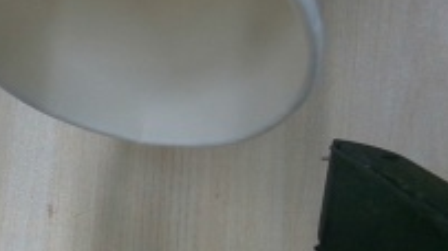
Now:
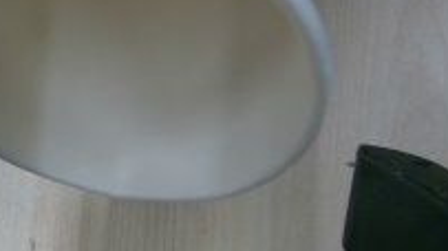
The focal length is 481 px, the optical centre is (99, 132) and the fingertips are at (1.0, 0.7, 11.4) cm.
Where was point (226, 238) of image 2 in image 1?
[239, 203]
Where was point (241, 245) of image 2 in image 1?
[254, 209]
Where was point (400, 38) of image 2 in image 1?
[415, 5]
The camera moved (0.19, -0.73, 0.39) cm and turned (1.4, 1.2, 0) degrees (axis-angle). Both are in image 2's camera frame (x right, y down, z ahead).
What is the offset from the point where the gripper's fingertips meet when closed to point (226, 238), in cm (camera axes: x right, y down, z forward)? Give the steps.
Match in image 1: (239, 203)
Lens distortion: small
Without the rotation = (239, 203) rotated by (-1.4, -1.2, 0) degrees = (229, 215)
Shift in y = 215 - 238 = -23 px
Pixels from centre = 215 - 132 = 83 px
Depth = (focal length * move down - pixels from centre * move ahead) / shift = (481 * (-0.73) - 83 * 0.39) / (-23) = (-351.13 - 32.37) / (-23) = -383.5 / (-23) = 16.7 cm
Right of the camera = (x - centre x) * depth / focal length = (226 - 99) * 16.7 / 481 = 4.4 cm
Down from the camera = (y - centre y) * depth / focal length = (238 - 132) * 16.7 / 481 = 3.7 cm
From the fingertips = (right, down, depth) - fingertips = (4.4, 3.7, 16.7) - (1.0, 0.7, 11.4) = (3.4, 3.0, 5.3) cm
Would closing now pinch that exact spot? no
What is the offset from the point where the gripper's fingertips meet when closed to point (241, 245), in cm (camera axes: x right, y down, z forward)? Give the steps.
Match in image 1: (254, 209)
Lens distortion: small
Without the rotation = (254, 209) rotated by (-1.4, -1.2, 0) degrees = (244, 221)
Shift in y = 221 - 245 = -24 px
Pixels from centre = 221 - 132 = 89 px
Depth = (focal length * move down - pixels from centre * move ahead) / shift = (481 * (-0.73) - 89 * 0.39) / (-24) = (-351.13 - 34.71) / (-24) = -385.84 / (-24) = 16.1 cm
Right of the camera = (x - centre x) * depth / focal length = (241 - 99) * 16.1 / 481 = 4.8 cm
Down from the camera = (y - centre y) * depth / focal length = (245 - 132) * 16.1 / 481 = 3.8 cm
From the fingertips = (right, down, depth) - fingertips = (4.8, 3.8, 16.1) - (1.0, 0.7, 11.4) = (3.8, 3.1, 4.7) cm
Would closing now pinch that exact spot? no
